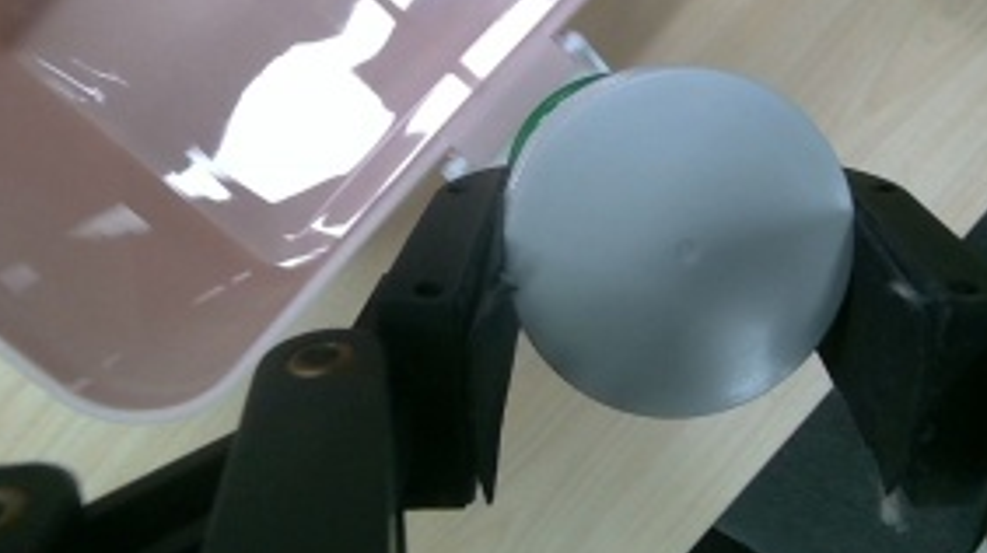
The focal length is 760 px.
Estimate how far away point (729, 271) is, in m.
0.09
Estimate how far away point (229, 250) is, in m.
0.27
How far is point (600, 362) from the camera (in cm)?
8.7
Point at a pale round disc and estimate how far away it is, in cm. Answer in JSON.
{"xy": [677, 201], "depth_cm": 8.6}
